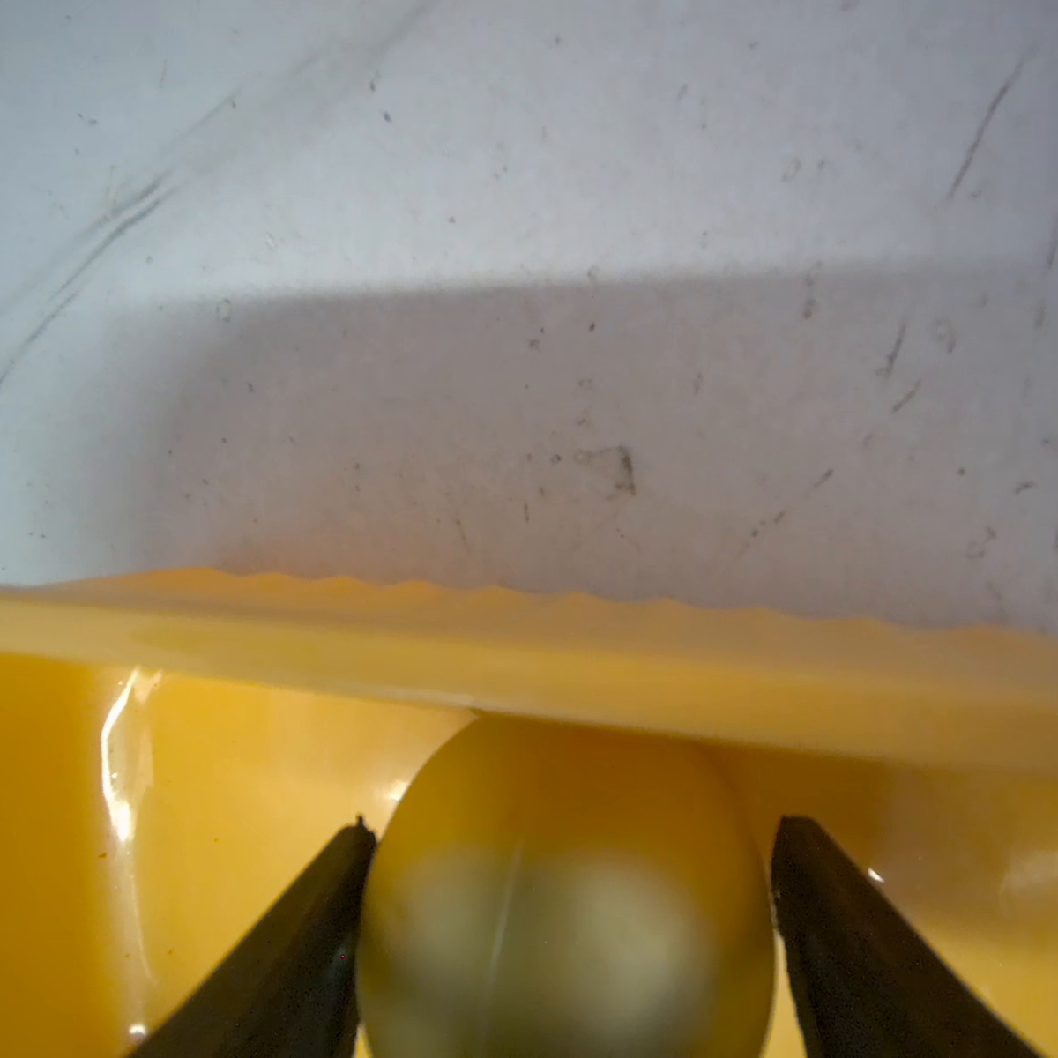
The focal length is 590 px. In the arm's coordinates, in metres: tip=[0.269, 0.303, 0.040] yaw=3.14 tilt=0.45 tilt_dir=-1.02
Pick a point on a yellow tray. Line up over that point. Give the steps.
Yellow tray: at (43, 780)
Where the gripper would land: (574, 857)
Offset right in the image ≈ -0.127 m
Offset up in the image ≈ -0.009 m (as if seen from straight overhead; perspective puts the point's pixel above the landing spot)
Image right, in the arm's axes = (cos(yaw), sin(yaw)) = (cos(3.14), sin(3.14)) = (-1.000, 0.002)
Image up, in the arm's axes = (-sin(yaw), cos(yaw)) = (-0.002, -1.000)
Move = offset right × image right + offset up × image up = -0.127 × (-1.000, 0.002) + (-0.009) × (-0.002, -1.000) = (0.127, 0.009) m
Goal = tip + move = (0.269, 0.303) + (0.127, 0.009) = (0.396, 0.312) m
Distance to move = √(0.127² + 0.009²) = 0.127 m
Lined up before the move (within 0.02 m)? 0.127 ≥ 0.02, so no
